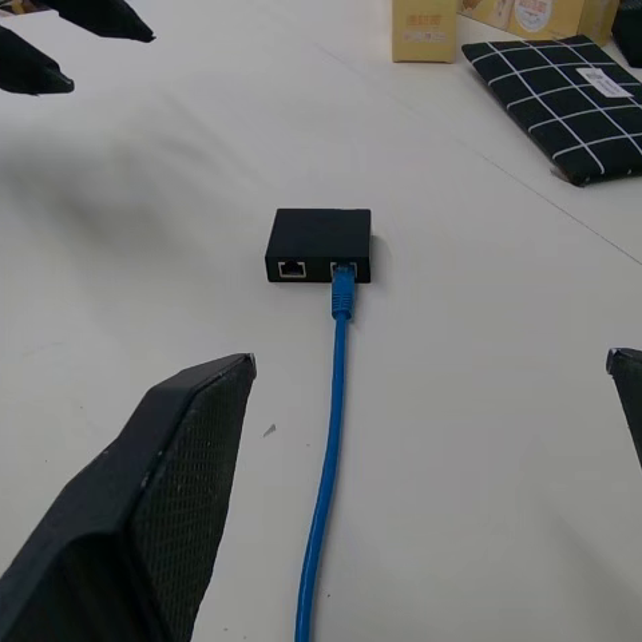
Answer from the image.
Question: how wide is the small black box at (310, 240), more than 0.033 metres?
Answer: yes

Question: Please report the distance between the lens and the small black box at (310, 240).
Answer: roughly 28.3 centimetres

